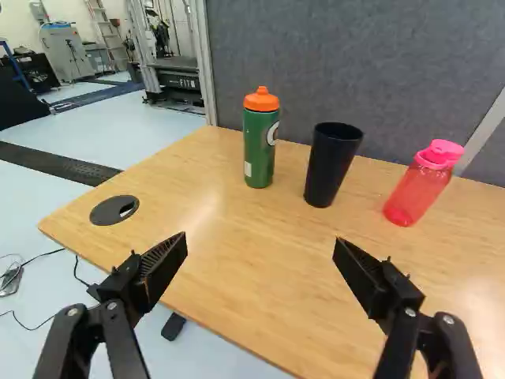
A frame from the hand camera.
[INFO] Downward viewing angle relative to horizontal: 40°
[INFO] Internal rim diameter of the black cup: 8.3 centimeters
